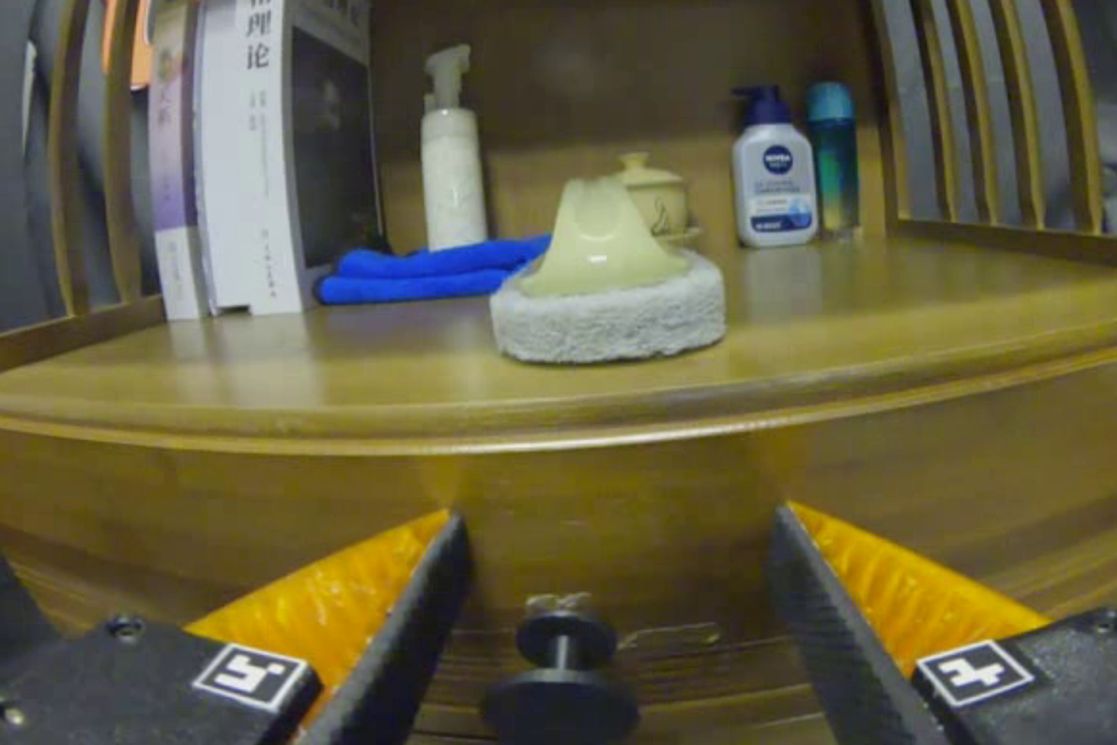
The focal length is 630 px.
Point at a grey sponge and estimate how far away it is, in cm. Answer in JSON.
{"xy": [661, 319], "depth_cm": 17.3}
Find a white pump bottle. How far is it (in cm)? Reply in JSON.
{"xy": [448, 127], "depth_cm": 42.9}
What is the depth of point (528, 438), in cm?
13.8
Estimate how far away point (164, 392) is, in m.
0.162
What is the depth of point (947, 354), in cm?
14.8
